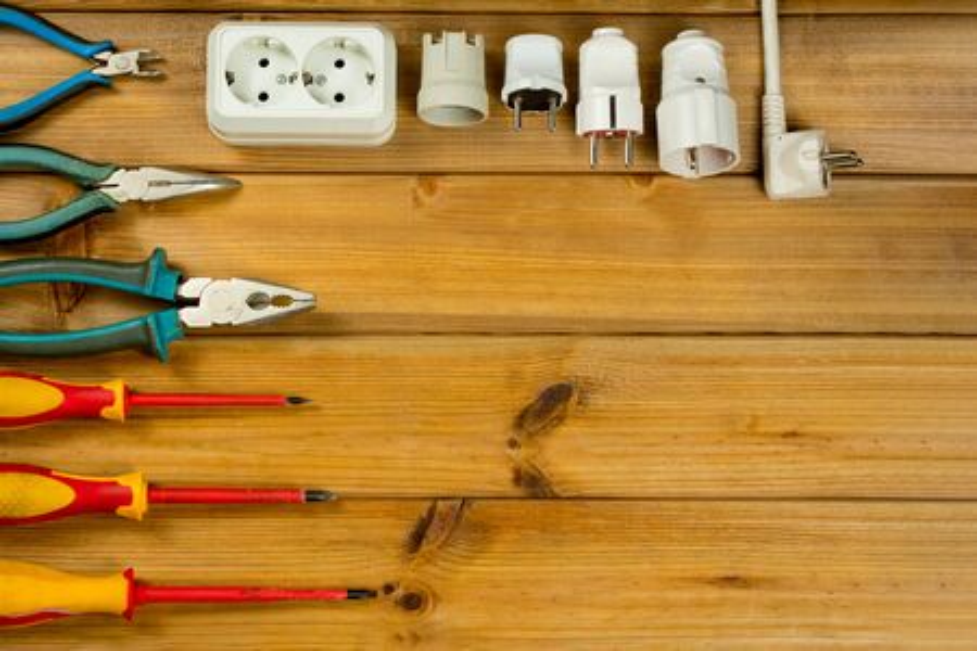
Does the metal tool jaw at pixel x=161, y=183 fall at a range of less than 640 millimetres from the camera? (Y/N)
N
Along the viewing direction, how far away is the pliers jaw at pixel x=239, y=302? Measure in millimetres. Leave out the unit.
1134
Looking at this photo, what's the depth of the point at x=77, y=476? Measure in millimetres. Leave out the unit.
1136
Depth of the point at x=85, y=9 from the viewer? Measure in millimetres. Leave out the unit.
1186
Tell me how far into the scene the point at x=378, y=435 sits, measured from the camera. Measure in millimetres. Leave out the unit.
1155
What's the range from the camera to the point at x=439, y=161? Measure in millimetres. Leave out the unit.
1179
